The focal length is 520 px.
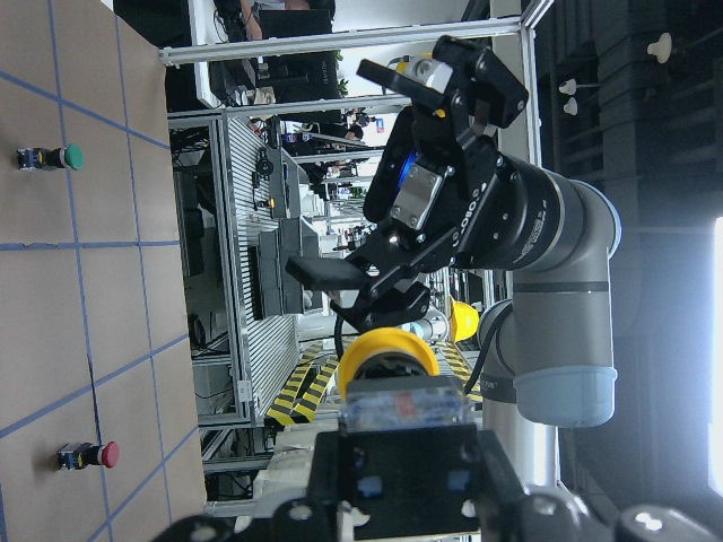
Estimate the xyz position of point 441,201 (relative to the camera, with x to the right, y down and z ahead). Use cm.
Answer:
(3.7, -3.4, 26.0)

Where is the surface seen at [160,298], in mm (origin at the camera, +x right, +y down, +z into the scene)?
(-472, 66, 1200)

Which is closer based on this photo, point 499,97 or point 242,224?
point 499,97

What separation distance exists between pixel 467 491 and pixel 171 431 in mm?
1218

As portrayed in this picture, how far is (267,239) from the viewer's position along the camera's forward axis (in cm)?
210.3

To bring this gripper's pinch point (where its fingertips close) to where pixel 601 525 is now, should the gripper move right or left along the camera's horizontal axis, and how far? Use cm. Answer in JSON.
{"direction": "right", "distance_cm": 3.9}

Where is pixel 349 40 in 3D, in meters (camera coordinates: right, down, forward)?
(-0.038, -0.522, 1.183)

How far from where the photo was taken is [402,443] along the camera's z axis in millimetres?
131

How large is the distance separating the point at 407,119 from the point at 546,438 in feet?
1.135

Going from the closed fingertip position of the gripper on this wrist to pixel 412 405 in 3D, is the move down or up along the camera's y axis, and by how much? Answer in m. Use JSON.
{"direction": "up", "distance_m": 0.022}

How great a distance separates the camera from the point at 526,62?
3.815 feet

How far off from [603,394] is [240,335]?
1614 mm

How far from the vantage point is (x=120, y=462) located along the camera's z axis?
96.7cm

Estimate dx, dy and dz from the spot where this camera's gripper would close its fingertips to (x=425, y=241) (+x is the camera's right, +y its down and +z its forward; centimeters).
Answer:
(1.8, -7.3, 10.4)

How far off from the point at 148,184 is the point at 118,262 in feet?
0.785

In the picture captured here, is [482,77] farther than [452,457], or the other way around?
[482,77]

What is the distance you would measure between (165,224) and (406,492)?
1.235 m

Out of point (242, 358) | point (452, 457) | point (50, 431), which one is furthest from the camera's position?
point (242, 358)

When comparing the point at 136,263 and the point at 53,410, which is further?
the point at 136,263

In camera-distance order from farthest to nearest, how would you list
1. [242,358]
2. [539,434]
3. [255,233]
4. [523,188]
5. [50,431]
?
[255,233]
[242,358]
[50,431]
[539,434]
[523,188]

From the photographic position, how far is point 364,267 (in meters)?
0.275

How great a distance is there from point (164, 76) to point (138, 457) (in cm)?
90.3

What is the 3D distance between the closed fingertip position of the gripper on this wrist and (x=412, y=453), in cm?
3.2

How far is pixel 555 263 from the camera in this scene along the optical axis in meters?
0.367

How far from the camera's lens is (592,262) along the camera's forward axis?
388 millimetres

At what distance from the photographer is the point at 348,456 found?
0.131 m

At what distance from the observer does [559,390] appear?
394mm
